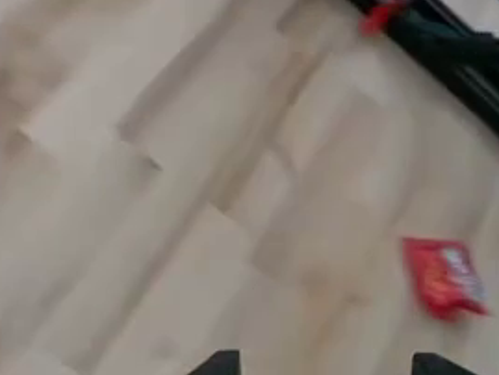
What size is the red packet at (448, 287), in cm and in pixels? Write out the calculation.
Physical span ~ 6.8 cm
Edges: (432, 240), (457, 314)
Span in pixels = sqrt((457 - 432)**2 + (314 - 240)**2) = 78 px
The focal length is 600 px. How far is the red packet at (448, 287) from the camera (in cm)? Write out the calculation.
Depth = focal length * physical span / span in pixels = 600 * 6.8 / 78 = 52.3 cm
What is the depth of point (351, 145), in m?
0.527
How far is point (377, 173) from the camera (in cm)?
53.1
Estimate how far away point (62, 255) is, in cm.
38.7
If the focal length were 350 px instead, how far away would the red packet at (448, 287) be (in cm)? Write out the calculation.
Depth = focal length * physical span / span in pixels = 350 * 6.8 / 78 = 30.5 cm
